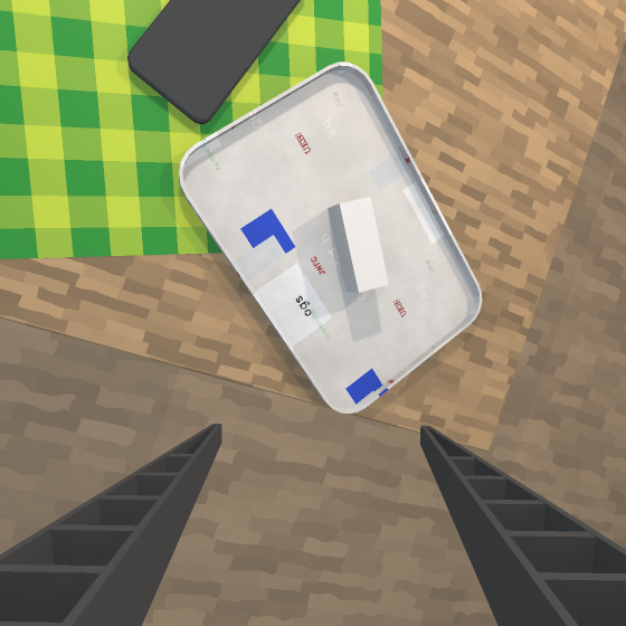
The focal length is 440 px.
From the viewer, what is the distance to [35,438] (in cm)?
106.8

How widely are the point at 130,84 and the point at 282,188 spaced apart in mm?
144

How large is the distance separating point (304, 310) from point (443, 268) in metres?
0.152

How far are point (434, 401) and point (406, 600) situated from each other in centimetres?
129.2

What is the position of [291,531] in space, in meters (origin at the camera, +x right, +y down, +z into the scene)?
(-0.063, 0.637, 1.290)

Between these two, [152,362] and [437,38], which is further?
[152,362]

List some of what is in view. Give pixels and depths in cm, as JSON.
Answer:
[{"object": "block", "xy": [358, 245], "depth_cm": 38.8}, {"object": "tray", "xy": [291, 242], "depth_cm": 40.1}, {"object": "phone", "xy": [205, 49], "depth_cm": 36.0}]

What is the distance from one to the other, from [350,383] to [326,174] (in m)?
0.199

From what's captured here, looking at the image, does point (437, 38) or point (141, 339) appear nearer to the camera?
point (141, 339)

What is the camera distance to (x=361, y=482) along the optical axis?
1.346 meters

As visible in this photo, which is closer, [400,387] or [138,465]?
[400,387]

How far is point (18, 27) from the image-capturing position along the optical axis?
0.328 meters

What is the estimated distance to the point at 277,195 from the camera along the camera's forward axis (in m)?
0.394

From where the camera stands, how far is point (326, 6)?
395 mm

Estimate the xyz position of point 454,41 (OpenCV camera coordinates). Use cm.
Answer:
(13.9, -26.7, 43.6)

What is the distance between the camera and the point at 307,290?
410mm

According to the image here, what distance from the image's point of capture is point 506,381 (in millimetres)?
492

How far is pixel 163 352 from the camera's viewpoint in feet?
1.246
